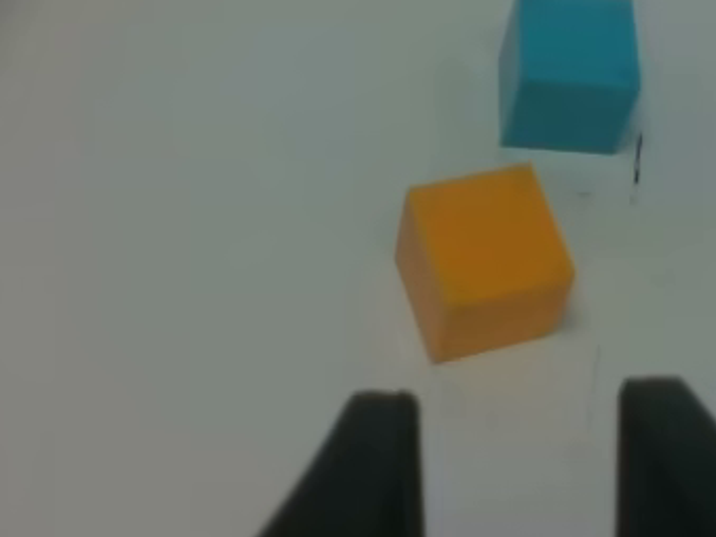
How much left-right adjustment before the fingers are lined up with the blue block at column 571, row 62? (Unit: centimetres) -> 3.4cm to the right.
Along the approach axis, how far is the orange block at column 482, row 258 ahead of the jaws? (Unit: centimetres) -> About 22.7cm.
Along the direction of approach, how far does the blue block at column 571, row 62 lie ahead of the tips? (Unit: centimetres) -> Around 29.4cm forward.
